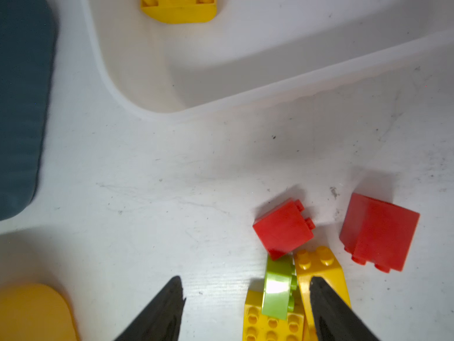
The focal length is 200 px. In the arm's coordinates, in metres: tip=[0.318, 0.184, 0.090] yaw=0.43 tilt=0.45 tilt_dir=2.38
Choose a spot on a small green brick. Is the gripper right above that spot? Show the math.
Small green brick: at (280, 281)
Going straight down, the gripper lands at: (256, 237)
Gap right in the picture ≈ 0.019 m
Gap up in the picture ≈ -0.025 m
Picture right, in the arm's axes = (cos(yaw), sin(yaw)) = (cos(0.43), sin(0.43)) = (0.909, 0.417)
Picture up, in the arm's axes = (-sin(yaw), cos(yaw)) = (-0.417, 0.909)
Move = gap right × picture right + gap up × picture up = 0.019 × (0.909, 0.417) + (-0.025) × (-0.417, 0.909) = (0.028, -0.015) m
New position = tip + move = (0.318, 0.184) + (0.028, -0.015) = (0.346, 0.169) m
Length of the move = √(0.028² + (-0.015)²) = 0.032 m
Lined up (within 0.02 m)? 0.032 ≥ 0.02, so no
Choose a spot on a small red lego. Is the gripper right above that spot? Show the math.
Small red lego: at (380, 225)
Going straight down, the gripper lands at: (256, 237)
Gap right in the picture ≈ 0.084 m
Gap up in the picture ≈ 0.017 m
Picture right, in the arm's axes = (cos(yaw), sin(yaw)) = (cos(0.43), sin(0.43)) = (0.909, 0.417)
Picture up, in the arm's axes = (-sin(yaw), cos(yaw)) = (-0.417, 0.909)
Move = gap right × picture right + gap up × picture up = 0.084 × (0.909, 0.417) + 0.017 × (-0.417, 0.909) = (0.069, 0.050) m
New position = tip + move = (0.318, 0.184) + (0.069, 0.050) = (0.387, 0.234) m
Length of the move = √(0.069² + 0.050²) = 0.085 m
Lined up (within 0.02 m)? 0.085 ≥ 0.02, so no
